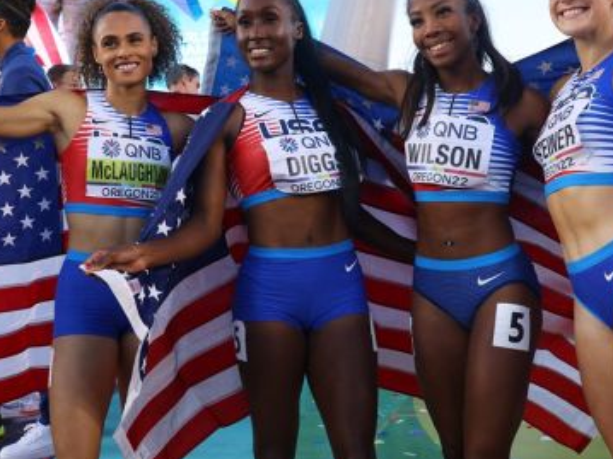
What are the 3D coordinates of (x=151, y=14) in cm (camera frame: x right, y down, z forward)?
(-60, -83, 375)

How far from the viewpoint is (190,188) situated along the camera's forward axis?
3.38 metres

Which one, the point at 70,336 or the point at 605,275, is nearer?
the point at 605,275

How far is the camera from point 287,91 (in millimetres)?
3424

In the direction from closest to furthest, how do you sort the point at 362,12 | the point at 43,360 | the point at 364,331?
the point at 364,331
the point at 43,360
the point at 362,12

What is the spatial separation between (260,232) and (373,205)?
635 millimetres

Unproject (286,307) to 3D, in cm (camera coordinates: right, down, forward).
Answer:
(-7, 26, 320)

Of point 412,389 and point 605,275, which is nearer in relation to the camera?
point 605,275

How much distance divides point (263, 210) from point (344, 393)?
0.68 m

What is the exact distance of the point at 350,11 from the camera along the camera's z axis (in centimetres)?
1197

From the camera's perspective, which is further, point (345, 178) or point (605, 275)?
point (345, 178)

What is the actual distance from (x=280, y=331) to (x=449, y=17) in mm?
1178

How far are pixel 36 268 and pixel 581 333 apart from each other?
86.6 inches

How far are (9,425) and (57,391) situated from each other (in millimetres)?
2446

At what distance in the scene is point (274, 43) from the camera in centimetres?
335

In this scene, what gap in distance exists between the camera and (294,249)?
326 cm

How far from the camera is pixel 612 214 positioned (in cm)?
275

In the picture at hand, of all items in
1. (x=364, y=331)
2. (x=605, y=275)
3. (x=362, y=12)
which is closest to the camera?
(x=605, y=275)

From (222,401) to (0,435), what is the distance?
2.01 metres

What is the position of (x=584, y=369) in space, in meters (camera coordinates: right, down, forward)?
(0.82, 0.41, 2.81)

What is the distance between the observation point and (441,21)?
3.18 m

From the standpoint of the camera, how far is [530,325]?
3075mm

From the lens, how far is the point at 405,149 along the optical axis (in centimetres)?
332
